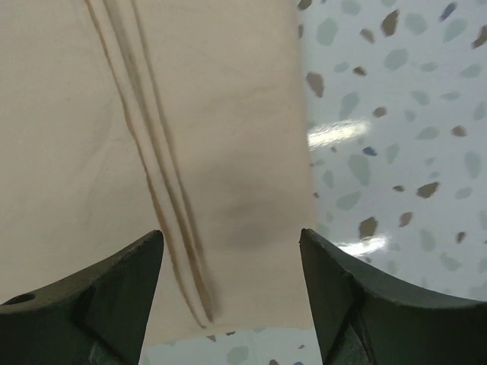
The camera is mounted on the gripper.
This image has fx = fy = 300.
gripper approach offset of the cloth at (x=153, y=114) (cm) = 10
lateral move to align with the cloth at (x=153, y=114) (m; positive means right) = -0.06
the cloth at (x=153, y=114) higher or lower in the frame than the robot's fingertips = higher
